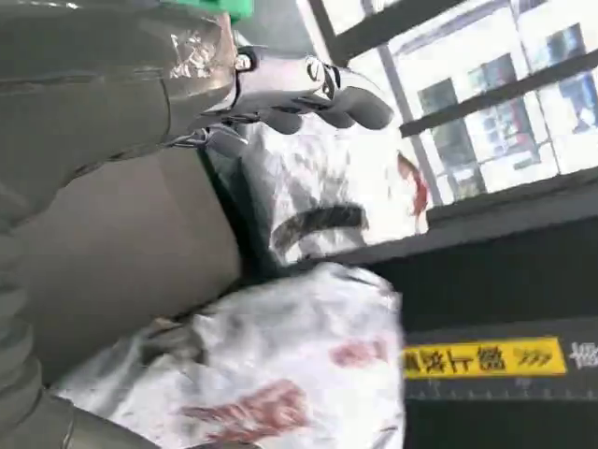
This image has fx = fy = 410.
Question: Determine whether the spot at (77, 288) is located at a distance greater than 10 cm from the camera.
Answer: Yes.

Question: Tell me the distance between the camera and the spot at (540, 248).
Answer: 18.7 cm.

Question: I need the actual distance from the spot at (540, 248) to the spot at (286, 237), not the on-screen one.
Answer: 18.2 cm.

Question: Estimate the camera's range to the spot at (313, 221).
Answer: 33.7 cm.

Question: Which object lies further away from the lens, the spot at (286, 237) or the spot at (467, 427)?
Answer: The spot at (286, 237).

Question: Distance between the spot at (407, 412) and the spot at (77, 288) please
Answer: 20.3 cm.

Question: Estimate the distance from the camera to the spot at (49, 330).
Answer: 19.4 cm.

